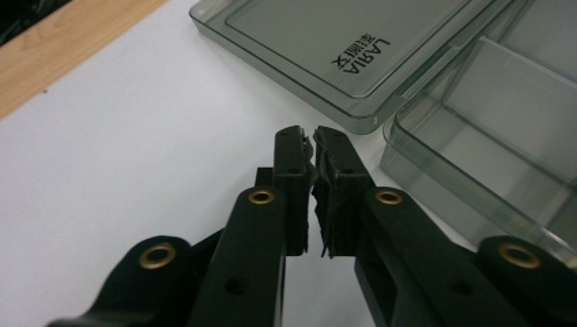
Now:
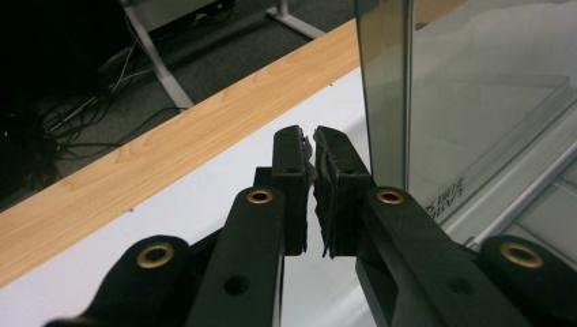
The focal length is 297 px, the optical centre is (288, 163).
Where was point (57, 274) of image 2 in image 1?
out of view
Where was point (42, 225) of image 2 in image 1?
out of view
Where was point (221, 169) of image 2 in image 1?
[151, 33]
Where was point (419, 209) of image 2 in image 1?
on the gripper
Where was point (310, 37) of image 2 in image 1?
out of view
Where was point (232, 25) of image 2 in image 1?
out of view
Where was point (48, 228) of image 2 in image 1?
out of view
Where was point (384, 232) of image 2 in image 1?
on the gripper
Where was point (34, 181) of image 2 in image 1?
out of view
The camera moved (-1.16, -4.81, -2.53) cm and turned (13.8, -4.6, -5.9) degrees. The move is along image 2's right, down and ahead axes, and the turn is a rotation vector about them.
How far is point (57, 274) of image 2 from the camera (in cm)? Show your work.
Same point in image 1: out of view, so can't triangulate
Depth by eye: about 19.9 cm
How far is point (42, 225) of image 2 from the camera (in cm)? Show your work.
Same point in image 1: out of view, so can't triangulate
Depth by eye: about 24.9 cm
